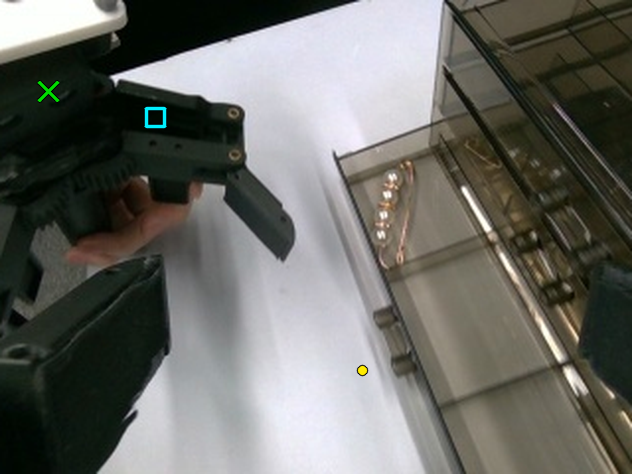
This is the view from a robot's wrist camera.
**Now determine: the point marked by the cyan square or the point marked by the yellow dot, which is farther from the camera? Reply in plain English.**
Checking the point marked by the cyan square against the point marked by the yellow dot, the farther from the camera turns out to be the point marked by the yellow dot.

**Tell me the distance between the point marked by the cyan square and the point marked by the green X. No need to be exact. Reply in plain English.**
The distance from the point marked by the cyan square to the point marked by the green X is 4 cm.

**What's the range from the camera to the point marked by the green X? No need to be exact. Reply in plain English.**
The point marked by the green X lies at roughly 15 cm from the camera.

